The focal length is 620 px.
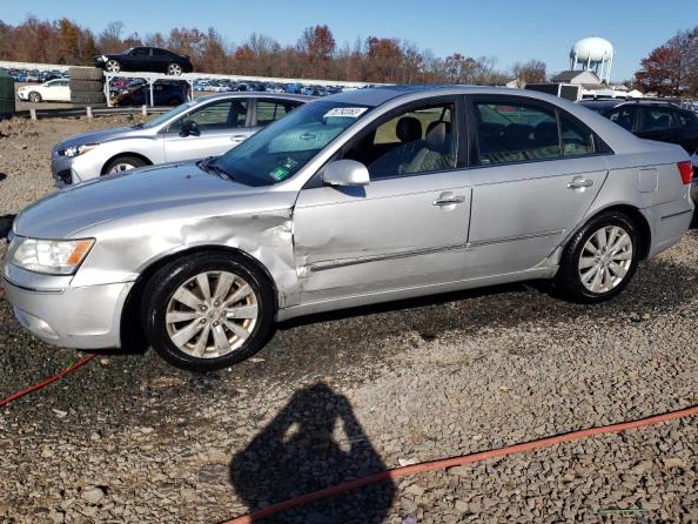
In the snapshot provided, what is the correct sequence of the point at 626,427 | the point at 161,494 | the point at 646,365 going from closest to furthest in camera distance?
the point at 161,494, the point at 626,427, the point at 646,365

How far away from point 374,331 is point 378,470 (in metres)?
1.57

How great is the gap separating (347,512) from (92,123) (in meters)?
23.2

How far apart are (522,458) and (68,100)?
3815 centimetres

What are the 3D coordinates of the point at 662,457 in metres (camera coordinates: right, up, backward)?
(1.47, -0.92, -2.91)

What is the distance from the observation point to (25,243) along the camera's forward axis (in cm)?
350

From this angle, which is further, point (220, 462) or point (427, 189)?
point (427, 189)

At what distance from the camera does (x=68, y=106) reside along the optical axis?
3394 centimetres

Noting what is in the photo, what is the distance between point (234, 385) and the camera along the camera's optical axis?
11.7ft

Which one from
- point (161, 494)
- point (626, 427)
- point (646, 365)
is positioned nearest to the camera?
point (161, 494)

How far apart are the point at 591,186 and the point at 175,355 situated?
3.06m

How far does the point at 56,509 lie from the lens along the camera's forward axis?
2535 millimetres

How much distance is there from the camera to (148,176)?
13.7ft

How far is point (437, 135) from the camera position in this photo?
4221 millimetres

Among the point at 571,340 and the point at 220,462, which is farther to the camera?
the point at 571,340

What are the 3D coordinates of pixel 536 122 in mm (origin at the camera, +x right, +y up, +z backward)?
(1363, 1012, -4473)

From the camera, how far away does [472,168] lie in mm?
4106

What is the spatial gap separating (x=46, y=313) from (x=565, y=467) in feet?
9.13

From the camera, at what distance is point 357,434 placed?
309 cm

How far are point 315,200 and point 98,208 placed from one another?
1263 mm

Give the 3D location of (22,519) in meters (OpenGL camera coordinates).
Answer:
(-1.30, -1.03, -2.47)

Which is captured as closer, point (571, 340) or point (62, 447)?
point (62, 447)

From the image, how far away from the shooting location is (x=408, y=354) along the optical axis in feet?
13.1
